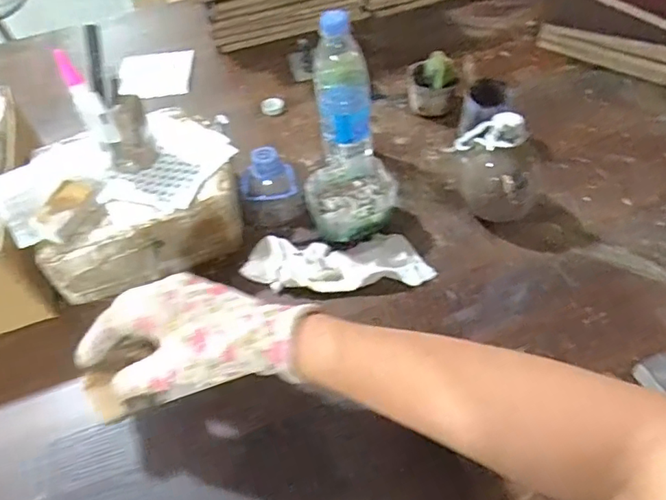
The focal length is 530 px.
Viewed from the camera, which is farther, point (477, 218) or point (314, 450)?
point (477, 218)

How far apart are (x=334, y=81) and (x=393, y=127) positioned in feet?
0.569

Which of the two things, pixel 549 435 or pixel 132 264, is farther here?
pixel 132 264

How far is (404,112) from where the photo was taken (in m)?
0.823

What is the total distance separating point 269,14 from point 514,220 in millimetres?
567

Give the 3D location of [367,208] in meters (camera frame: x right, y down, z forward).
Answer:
(0.041, -0.049, 0.627)

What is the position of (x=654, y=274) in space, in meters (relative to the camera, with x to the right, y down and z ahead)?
(0.376, 0.029, 0.625)

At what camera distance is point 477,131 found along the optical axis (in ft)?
2.123

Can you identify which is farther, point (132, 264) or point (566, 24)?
point (566, 24)

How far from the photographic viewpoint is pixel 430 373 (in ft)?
1.013

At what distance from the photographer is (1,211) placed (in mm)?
565

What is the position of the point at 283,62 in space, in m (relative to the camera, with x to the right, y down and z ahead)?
(-0.085, -0.321, 0.909)

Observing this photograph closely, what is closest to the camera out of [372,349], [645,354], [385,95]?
[372,349]

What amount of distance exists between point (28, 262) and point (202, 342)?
34.8 centimetres

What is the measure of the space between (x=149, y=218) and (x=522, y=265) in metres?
0.437

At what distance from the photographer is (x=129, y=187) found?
61.1 cm

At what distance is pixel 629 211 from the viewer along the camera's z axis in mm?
687

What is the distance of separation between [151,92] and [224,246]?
15.58 inches

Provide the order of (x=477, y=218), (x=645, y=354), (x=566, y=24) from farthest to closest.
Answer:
(x=566, y=24), (x=477, y=218), (x=645, y=354)

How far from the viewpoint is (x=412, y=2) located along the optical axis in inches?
37.69

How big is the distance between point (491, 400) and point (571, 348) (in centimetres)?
31.7

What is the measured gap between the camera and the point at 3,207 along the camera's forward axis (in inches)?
22.32

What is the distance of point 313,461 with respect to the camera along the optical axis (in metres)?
0.387
